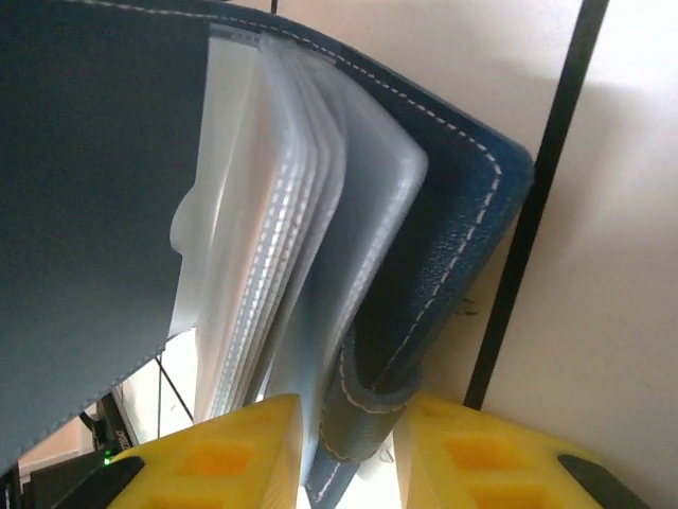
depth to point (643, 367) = 6.3cm
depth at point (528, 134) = 7.4cm
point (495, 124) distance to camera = 7.8cm
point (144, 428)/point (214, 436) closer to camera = point (214, 436)
